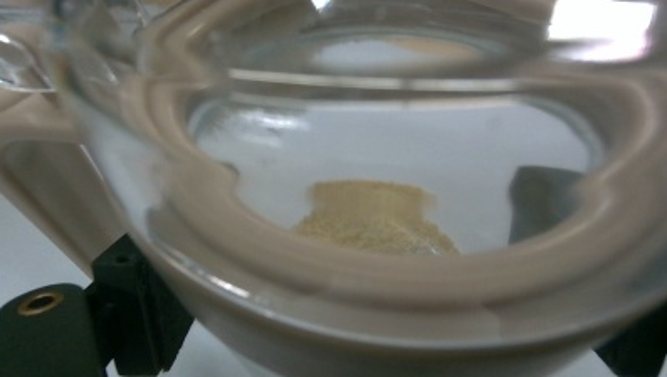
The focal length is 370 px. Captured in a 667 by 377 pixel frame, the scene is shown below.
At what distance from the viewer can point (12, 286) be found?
149mm

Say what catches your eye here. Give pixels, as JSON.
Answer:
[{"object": "jar", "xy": [388, 179]}]

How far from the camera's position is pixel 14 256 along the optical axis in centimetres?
16.5

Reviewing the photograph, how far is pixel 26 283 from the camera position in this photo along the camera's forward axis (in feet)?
0.494

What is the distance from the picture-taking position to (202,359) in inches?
4.46
